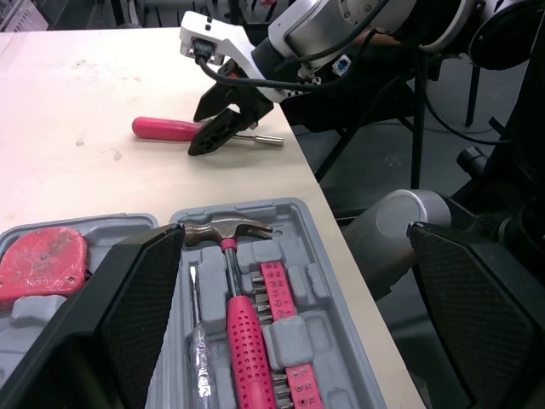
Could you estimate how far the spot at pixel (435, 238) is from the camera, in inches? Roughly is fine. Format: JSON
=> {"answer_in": 4}
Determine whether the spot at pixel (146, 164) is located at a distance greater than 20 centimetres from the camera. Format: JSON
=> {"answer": true}
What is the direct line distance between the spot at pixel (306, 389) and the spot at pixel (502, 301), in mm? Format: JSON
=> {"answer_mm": 156}
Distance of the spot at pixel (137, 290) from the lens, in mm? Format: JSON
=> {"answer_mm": 68}
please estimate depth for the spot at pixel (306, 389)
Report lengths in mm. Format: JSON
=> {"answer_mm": 191}
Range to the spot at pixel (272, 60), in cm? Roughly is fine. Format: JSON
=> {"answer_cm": 31}
